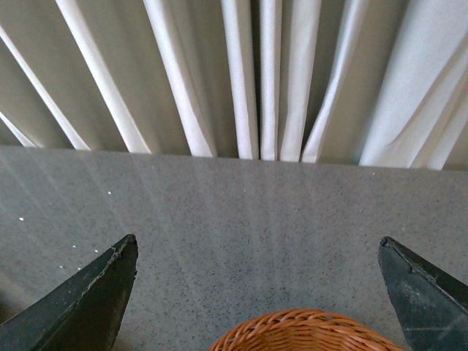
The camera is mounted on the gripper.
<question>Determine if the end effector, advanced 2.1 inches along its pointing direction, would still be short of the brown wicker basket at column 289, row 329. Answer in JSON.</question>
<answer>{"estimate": true}</answer>
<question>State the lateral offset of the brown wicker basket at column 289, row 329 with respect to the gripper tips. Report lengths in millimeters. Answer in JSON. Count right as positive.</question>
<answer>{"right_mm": 44}</answer>
